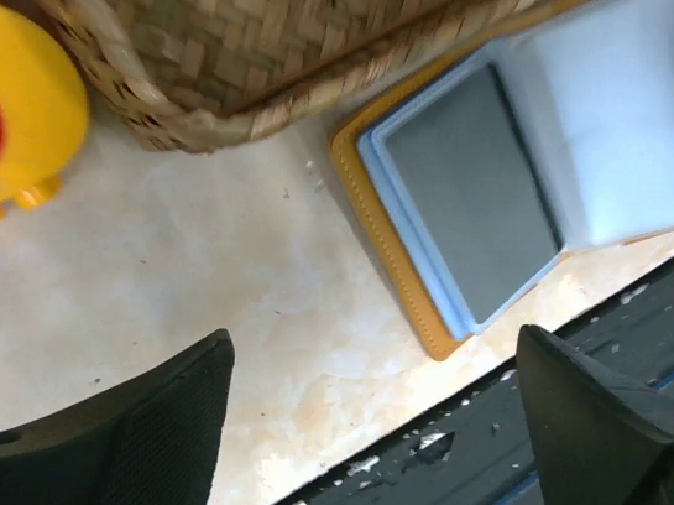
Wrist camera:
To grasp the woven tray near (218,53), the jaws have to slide left.
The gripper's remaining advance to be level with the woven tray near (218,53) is 3 inches.
